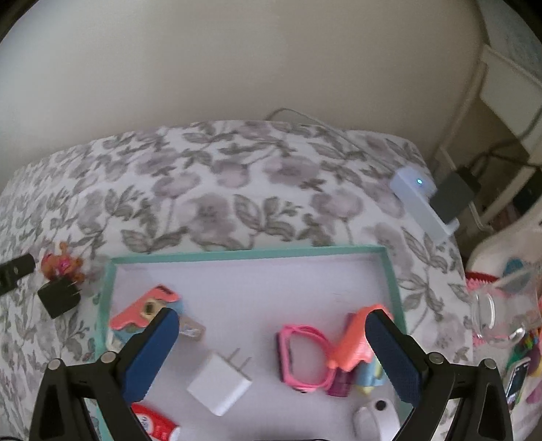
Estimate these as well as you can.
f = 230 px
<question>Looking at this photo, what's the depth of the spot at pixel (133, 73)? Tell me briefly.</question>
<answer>From the lens, the spot at pixel (133, 73) is about 0.303m away.</answer>
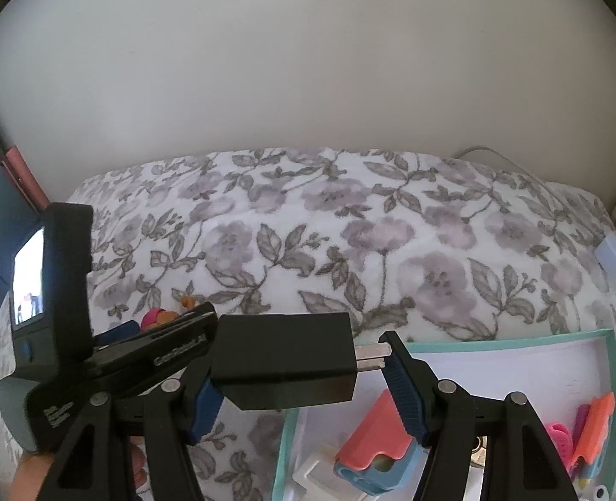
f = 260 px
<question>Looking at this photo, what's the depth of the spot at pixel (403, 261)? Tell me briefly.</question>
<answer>From the lens, the spot at pixel (403, 261) is about 0.224m away.</answer>
